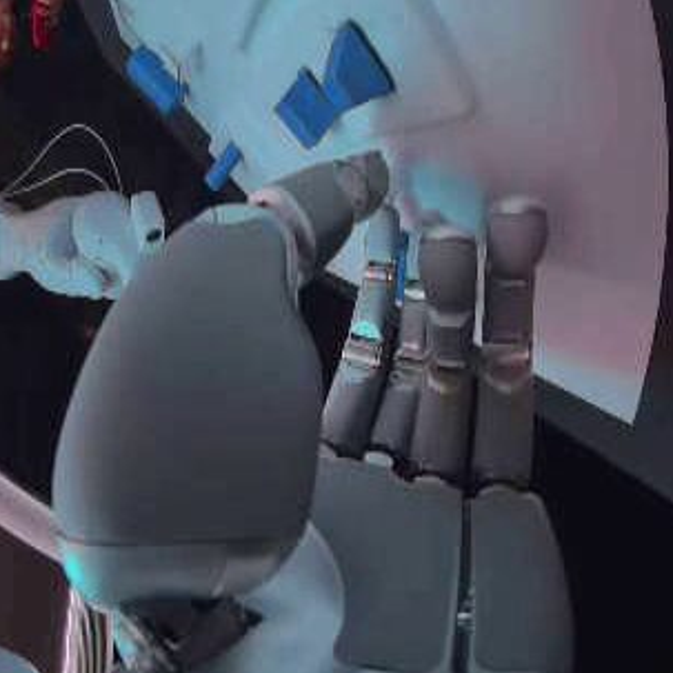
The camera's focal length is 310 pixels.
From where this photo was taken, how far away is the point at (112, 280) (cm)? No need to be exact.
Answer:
29 cm
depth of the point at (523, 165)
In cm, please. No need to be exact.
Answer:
8 cm
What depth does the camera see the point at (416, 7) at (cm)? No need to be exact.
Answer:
6 cm
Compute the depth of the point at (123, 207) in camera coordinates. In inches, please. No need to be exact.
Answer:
11 in
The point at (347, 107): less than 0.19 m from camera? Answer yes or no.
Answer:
yes
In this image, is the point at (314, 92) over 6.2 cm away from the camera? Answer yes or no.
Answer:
yes
